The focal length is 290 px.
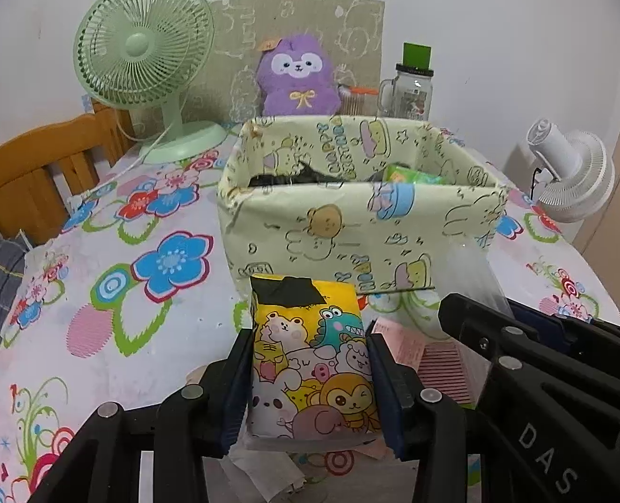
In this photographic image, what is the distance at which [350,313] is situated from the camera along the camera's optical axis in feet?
0.39

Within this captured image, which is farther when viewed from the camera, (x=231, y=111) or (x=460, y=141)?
(x=231, y=111)

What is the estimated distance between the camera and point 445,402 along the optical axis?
0.217ft

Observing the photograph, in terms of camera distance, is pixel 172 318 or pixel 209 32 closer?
pixel 172 318

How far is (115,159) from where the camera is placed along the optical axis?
53.0 centimetres

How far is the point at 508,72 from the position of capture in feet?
1.71

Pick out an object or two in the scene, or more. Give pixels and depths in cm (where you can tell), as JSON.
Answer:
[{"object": "wooden chair", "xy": [25, 173]}, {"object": "green lid", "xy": [417, 56], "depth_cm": 40.7}, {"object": "pale yellow fabric box", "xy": [353, 234], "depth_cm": 17.2}, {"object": "purple plush toy", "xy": [296, 78], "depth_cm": 43.8}, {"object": "green desk fan", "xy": [142, 44], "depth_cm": 26.4}, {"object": "yellow cartoon-print tissue pack", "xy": [300, 324], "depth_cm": 10.8}]

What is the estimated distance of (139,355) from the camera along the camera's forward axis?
0.18 m

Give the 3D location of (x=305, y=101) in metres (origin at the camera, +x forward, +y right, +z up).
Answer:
(0.448, -0.008, 0.254)

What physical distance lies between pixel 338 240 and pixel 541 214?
0.36 metres

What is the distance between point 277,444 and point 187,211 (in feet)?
0.97

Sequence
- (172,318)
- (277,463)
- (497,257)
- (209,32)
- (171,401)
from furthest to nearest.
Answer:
(209,32), (497,257), (172,318), (277,463), (171,401)

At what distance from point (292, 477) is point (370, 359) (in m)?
0.08

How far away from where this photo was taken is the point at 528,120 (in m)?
0.61

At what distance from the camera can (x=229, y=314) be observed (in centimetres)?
21.3

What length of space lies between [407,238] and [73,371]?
274 millimetres

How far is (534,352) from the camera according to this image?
0.06m

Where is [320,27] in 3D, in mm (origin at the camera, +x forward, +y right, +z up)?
(460, 21, 453)
